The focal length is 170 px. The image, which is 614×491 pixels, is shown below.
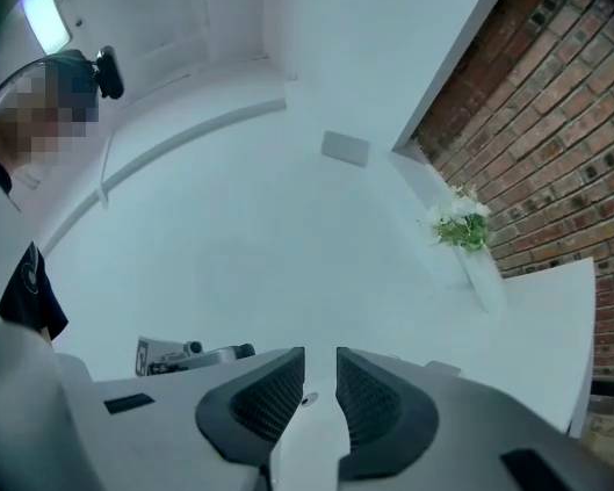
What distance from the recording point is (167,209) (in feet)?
2.275

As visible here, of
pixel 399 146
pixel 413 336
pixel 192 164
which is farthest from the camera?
pixel 192 164

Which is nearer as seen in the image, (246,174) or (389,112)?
(389,112)

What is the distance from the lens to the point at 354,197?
2.501ft

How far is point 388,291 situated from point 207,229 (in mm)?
770

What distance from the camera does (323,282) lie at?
0.628 m

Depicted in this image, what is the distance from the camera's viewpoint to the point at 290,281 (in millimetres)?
624

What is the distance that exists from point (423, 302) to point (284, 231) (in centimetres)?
64.3

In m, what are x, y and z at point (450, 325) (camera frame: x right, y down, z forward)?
(0.441, 0.244, 0.404)

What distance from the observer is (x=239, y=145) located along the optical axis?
837 millimetres

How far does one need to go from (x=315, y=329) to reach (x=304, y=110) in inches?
44.86

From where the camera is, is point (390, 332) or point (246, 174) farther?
point (246, 174)

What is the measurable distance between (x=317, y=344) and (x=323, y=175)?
0.711m

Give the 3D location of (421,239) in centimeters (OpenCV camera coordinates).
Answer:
(49.0, -3.0, 66.0)

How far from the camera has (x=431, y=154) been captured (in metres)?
0.619

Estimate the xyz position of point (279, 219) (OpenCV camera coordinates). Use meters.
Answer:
(-0.113, -0.103, 0.704)

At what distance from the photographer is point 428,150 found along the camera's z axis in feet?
2.030

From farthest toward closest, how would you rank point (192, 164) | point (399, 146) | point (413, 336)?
1. point (192, 164)
2. point (399, 146)
3. point (413, 336)

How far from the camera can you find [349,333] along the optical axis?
0.570 m

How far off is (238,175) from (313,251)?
499 millimetres

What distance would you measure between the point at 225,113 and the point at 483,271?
1321 mm

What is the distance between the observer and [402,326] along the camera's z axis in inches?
22.87
